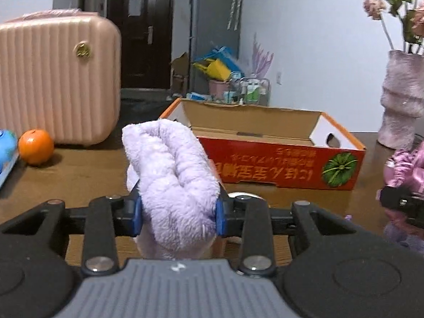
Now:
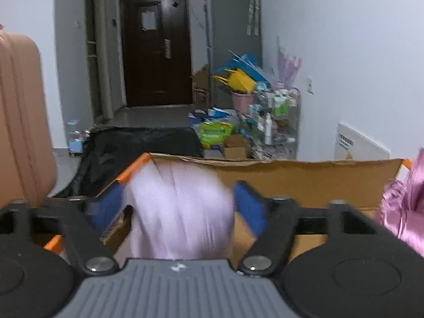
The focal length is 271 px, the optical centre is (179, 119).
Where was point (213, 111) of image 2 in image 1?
[190, 95]
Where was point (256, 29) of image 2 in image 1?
[236, 25]
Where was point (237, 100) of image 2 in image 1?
[213, 86]
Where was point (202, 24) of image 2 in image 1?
[185, 15]
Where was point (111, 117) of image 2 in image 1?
hidden
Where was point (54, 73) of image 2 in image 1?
hidden
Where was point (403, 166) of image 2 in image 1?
[321, 115]
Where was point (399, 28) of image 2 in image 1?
[352, 38]
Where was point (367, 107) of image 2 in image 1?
[323, 97]
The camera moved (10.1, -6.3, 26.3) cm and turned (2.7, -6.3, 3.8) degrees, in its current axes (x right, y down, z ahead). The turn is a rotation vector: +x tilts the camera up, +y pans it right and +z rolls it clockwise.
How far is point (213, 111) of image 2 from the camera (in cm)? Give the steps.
Same point in image 1: (190, 95)
Lens distortion: small
With the camera's turn undone = (190, 95) rotated by (-2.7, 6.3, -3.8) degrees = (219, 106)
Disparity in x = 219 - 213 = 6 px, too small to triangulate
Depth: about 270.0 cm
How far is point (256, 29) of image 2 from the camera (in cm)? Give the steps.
Same point in image 1: (236, 25)
Lens distortion: too large to triangulate
Depth: about 262.4 cm
